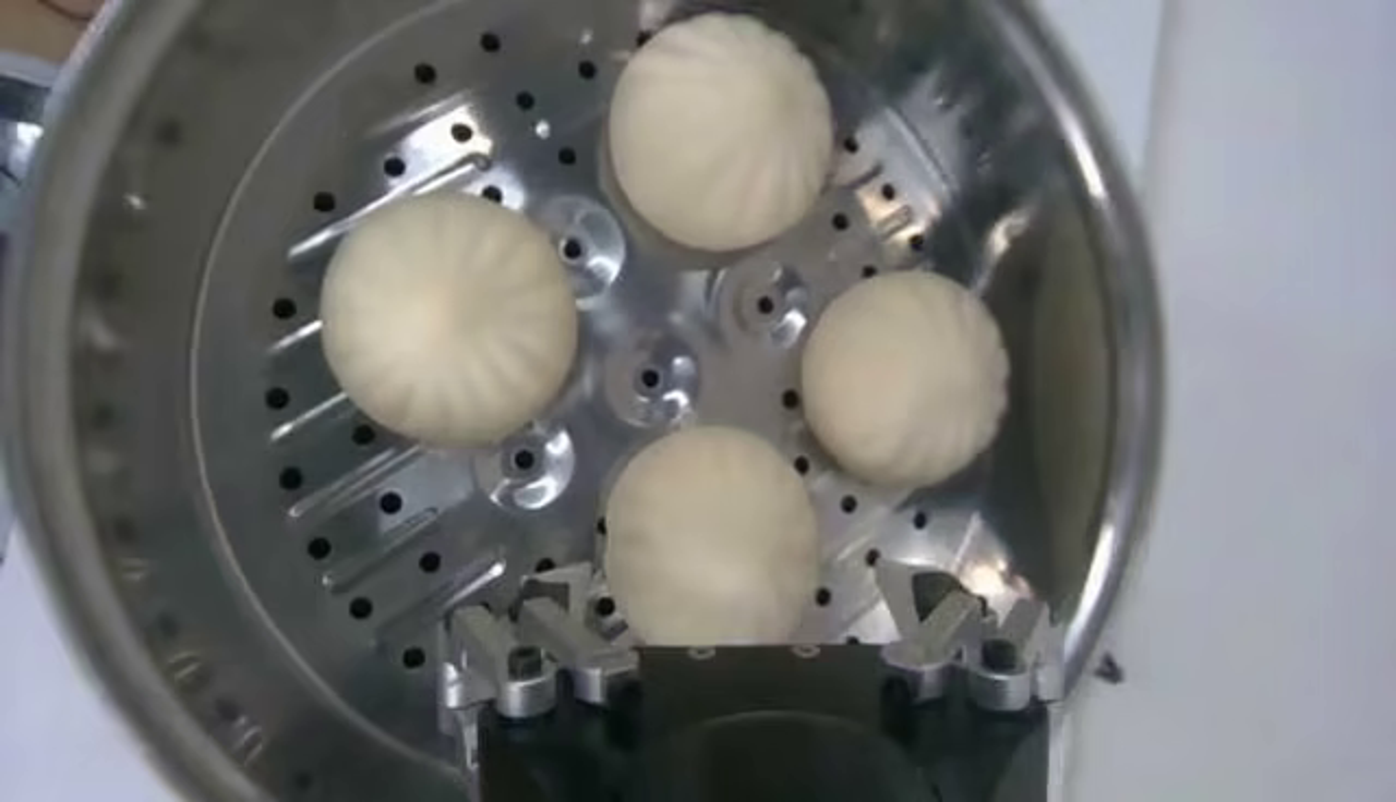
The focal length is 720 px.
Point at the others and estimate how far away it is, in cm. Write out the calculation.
Location: (452, 321)
Edge pixels: (328, 270), (569, 368)
Size in pixels = √((569 − 328)² + (368 − 270)²) = 260 px
Real size ≈ 7.1 cm
Distance from the camera = focal length × real size ÷ size in pixels = 720 × 7.1 ÷ 260 = 19.7 cm
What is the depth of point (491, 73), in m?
0.238
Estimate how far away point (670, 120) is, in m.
0.212
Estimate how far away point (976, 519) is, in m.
0.263
